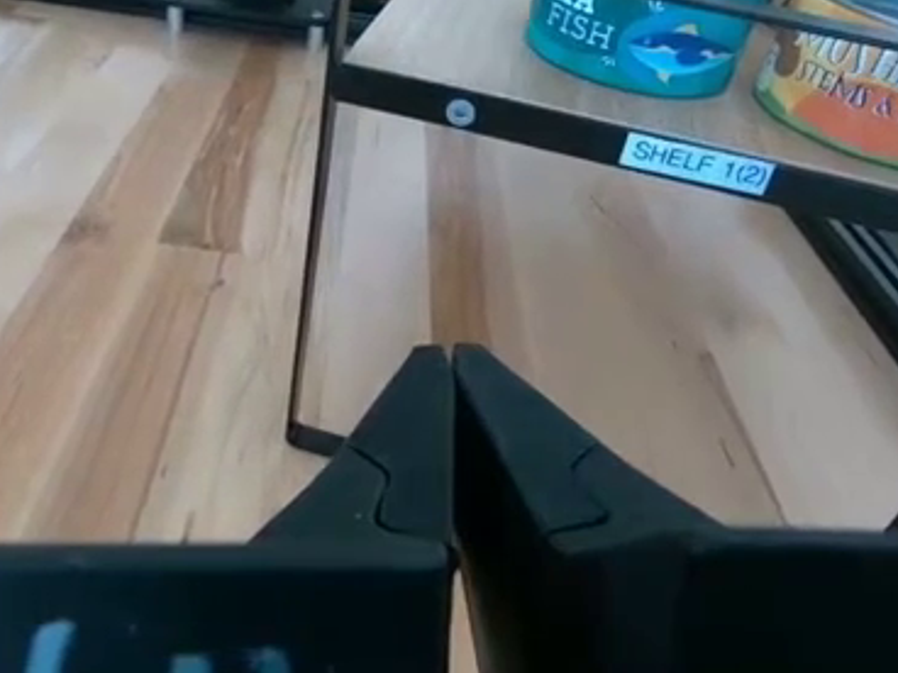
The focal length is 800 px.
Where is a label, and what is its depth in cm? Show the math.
Pixel: (696, 164)
Edge pixels: (623, 147), (768, 181)
Span in pixels = sqrt((768 - 623)^2 + (181 - 147)^2) = 149 px
Actual span ≈ 3.6 cm
Distance from the camera = focal length * actual span / span in pixels = 800 * 3.6 / 149 = 19.3 cm
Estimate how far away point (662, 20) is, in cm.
20.4
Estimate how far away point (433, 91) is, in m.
0.206
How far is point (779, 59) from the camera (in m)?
0.216
